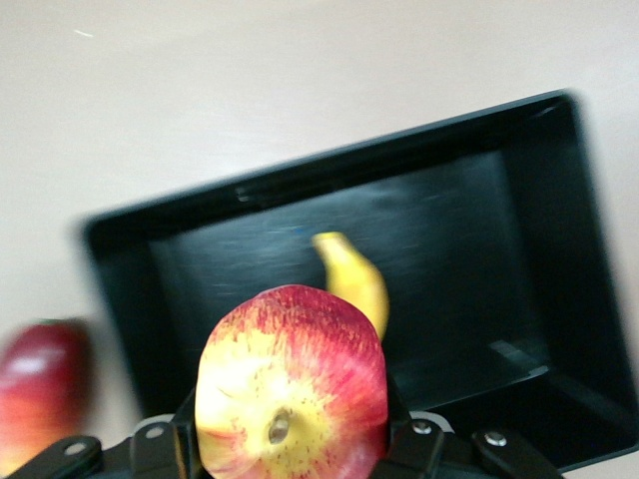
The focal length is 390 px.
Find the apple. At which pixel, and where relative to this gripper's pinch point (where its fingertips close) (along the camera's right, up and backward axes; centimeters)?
(292, 383), offset (0.2, 2.2, 5.3)

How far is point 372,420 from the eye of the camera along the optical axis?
0.384 feet

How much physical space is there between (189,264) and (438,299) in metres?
0.22

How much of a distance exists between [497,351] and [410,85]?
248 millimetres

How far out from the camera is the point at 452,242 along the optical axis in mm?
338

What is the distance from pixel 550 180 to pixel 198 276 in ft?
0.94

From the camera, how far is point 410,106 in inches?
12.97

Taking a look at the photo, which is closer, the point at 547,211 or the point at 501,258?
the point at 547,211

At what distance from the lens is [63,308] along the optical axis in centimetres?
32.6

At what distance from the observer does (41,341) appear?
285 mm

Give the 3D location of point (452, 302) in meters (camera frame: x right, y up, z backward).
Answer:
(0.115, -0.052, -0.342)

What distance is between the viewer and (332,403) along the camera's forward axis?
0.370 feet

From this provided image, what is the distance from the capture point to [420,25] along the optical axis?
1.066ft

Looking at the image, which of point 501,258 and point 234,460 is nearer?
point 234,460

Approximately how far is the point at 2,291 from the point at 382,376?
1.144 feet

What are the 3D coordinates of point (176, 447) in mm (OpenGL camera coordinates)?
(-40, -56, -105)

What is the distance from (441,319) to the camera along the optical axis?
342 mm

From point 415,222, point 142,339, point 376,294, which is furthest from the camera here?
point 415,222
